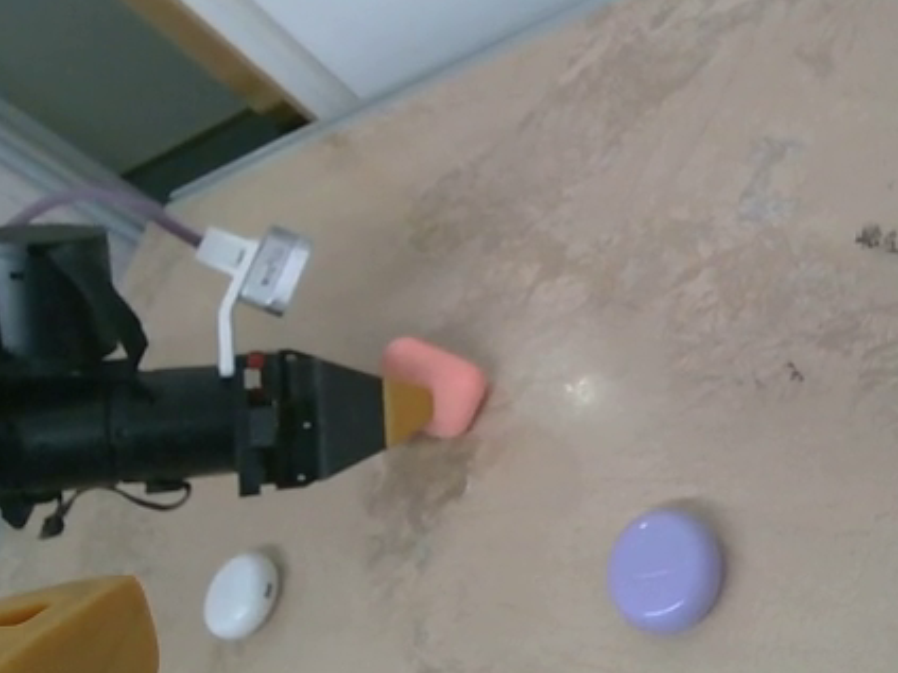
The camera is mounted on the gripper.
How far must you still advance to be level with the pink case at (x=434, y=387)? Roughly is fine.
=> Approx. 32 cm.
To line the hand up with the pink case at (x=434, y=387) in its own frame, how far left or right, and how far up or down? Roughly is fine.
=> Left by 7 cm, down by 17 cm.
